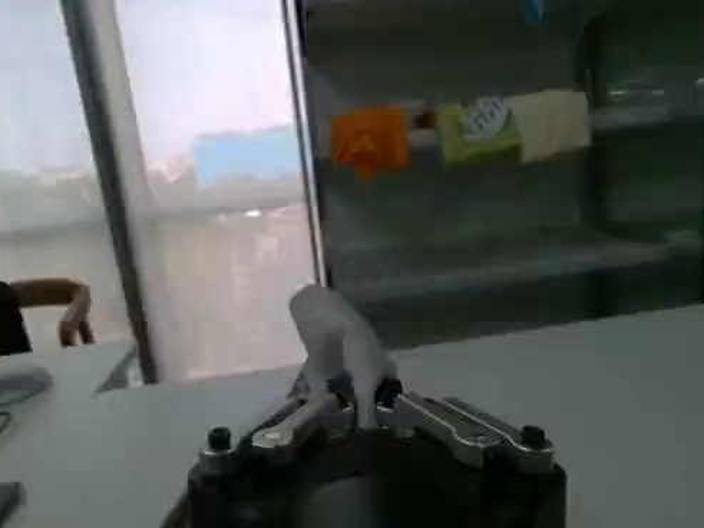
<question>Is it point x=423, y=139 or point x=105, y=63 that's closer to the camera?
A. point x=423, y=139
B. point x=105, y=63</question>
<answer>A.</answer>
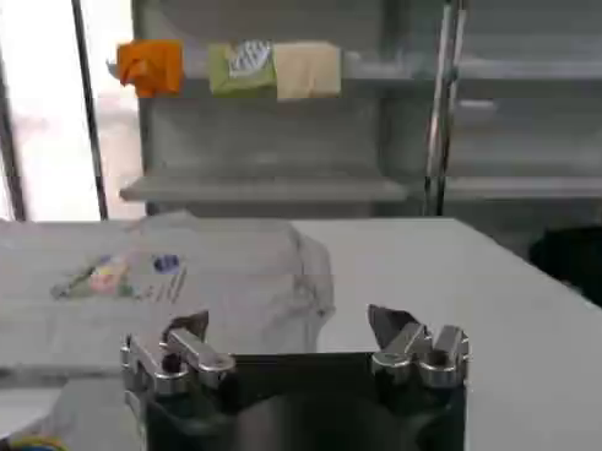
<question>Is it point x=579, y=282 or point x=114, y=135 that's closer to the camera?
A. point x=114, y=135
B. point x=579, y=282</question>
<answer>B.</answer>
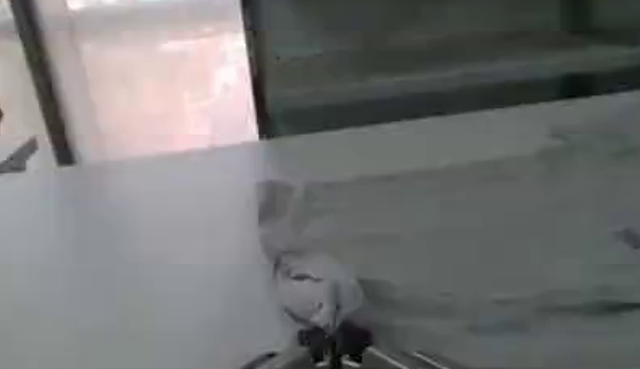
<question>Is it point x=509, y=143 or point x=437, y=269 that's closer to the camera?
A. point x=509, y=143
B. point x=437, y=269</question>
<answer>B.</answer>
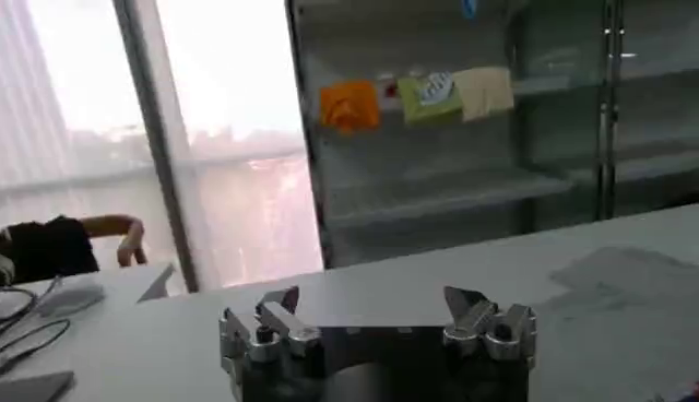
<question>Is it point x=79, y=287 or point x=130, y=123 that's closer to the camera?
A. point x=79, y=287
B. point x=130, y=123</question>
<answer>A.</answer>
